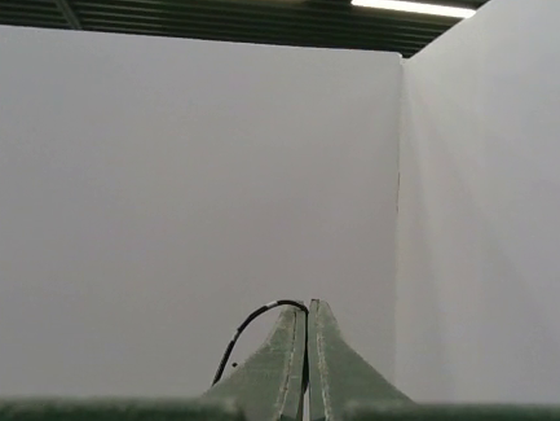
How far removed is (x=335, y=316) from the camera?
78.7 centimetres

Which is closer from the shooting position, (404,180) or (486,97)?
(486,97)

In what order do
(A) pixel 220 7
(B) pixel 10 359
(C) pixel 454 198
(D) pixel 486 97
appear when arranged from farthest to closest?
(A) pixel 220 7 → (B) pixel 10 359 → (C) pixel 454 198 → (D) pixel 486 97

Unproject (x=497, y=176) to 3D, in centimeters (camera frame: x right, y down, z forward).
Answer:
(23.6, -3.7, 54.0)

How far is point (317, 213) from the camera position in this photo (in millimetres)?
784

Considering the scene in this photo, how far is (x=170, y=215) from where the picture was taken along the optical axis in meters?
0.753

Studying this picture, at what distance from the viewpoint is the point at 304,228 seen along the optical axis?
0.780 m

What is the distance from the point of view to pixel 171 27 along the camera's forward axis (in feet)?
10.141

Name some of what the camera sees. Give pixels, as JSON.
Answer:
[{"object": "dark wire", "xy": [246, 321]}]

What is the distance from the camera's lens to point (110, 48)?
0.744 m

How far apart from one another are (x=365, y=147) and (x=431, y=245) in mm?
193

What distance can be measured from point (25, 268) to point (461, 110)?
62.2 cm

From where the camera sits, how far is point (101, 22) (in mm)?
3080

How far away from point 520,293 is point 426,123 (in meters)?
0.309

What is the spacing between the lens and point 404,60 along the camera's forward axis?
80.1 cm

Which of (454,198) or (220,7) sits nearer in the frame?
(454,198)

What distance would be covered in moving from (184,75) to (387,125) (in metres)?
0.315

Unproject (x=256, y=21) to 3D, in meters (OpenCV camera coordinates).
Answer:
(-0.131, -1.095, 3.042)
